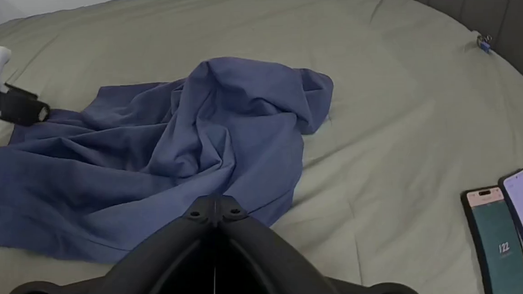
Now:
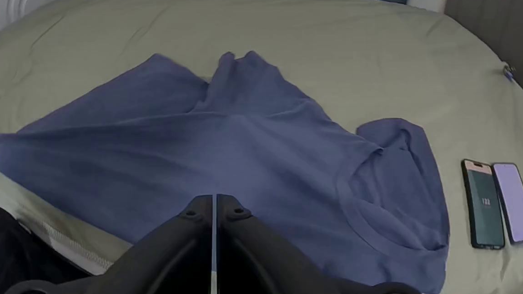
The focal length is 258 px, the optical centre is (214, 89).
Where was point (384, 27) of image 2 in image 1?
[317, 16]
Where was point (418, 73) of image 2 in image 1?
[373, 69]
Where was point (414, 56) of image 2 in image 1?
[362, 46]
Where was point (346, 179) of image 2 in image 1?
out of view
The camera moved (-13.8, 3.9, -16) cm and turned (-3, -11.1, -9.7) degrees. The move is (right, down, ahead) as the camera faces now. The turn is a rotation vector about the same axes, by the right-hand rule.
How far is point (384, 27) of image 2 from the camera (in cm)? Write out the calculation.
Match in image 1: (317, 16)
Lens distortion: too large to triangulate
Depth ≈ 68.6 cm
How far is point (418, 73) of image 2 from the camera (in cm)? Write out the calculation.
Match in image 1: (373, 69)
Lens distortion: too large to triangulate
Depth ≈ 48.6 cm
